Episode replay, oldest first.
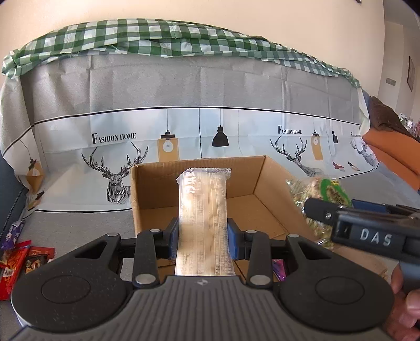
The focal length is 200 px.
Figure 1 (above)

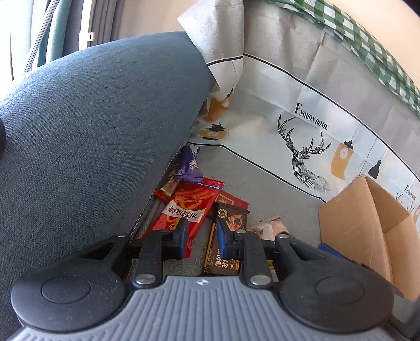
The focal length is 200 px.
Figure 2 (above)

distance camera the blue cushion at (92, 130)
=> Close to 111 mm.
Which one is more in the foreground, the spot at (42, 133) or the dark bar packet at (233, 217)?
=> The spot at (42, 133) is closest.
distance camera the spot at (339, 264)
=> I'd say 60 mm.
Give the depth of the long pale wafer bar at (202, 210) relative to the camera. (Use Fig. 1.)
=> Estimated at 141 mm.
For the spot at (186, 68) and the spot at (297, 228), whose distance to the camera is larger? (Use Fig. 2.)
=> The spot at (297, 228), it's more distant.
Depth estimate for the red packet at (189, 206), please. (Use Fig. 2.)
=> The depth is 258 mm.
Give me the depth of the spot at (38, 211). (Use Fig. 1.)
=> The depth is 318 mm.
